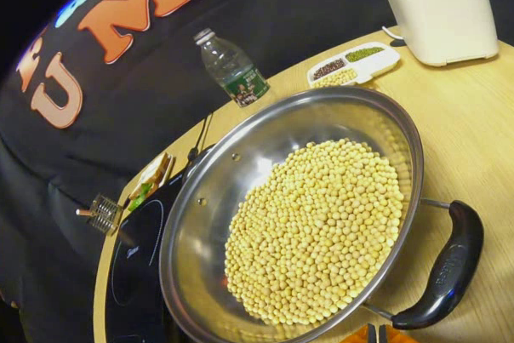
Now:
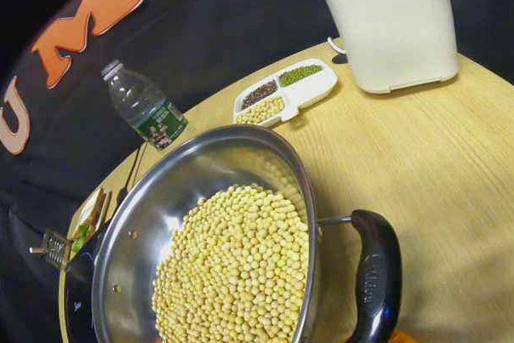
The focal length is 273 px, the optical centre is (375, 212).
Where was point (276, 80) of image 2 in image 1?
[343, 58]
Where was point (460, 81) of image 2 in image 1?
[501, 58]
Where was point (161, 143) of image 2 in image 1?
[247, 100]
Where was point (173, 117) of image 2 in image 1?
[259, 79]
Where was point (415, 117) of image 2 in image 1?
[469, 83]
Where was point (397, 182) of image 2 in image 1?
[460, 124]
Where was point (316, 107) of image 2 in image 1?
[384, 76]
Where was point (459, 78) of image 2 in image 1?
[500, 56]
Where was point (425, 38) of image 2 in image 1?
[470, 26]
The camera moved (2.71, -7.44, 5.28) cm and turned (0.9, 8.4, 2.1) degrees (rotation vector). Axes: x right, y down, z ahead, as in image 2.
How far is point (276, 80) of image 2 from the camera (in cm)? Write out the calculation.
In image 1: (343, 58)
Lens distortion: too large to triangulate
Depth ≈ 37.9 cm
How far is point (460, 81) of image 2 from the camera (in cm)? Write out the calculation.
In image 1: (501, 58)
Lens distortion: too large to triangulate
Depth ≈ 28.0 cm
